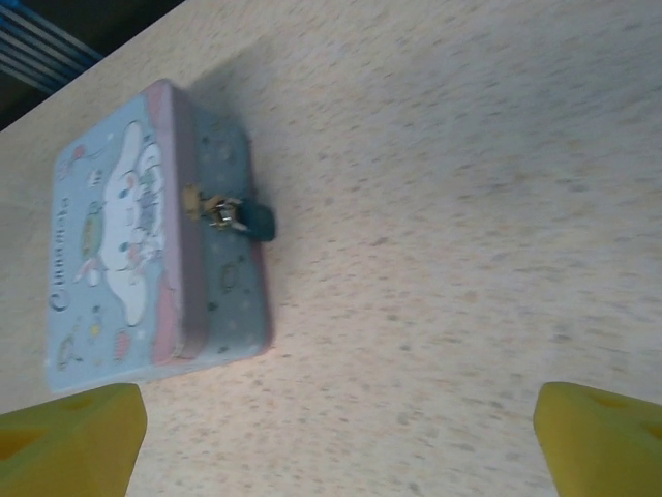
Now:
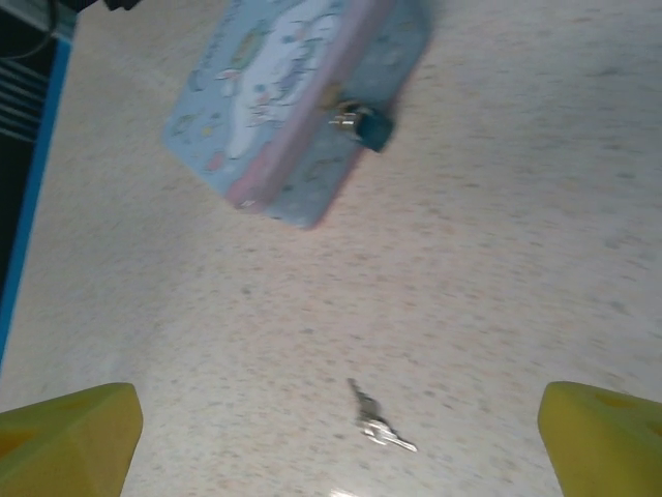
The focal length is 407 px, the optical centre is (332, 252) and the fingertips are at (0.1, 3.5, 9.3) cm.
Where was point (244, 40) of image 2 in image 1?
[85, 230]
